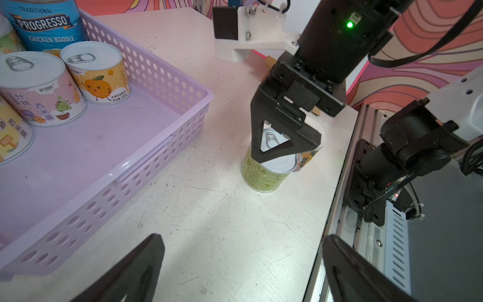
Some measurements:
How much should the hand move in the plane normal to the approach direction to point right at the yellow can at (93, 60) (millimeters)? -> 225 left, then 84 up
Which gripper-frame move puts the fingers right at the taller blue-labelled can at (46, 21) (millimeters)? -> 268 left, then 128 up, then 216 forward
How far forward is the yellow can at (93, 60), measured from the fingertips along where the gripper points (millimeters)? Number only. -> 220
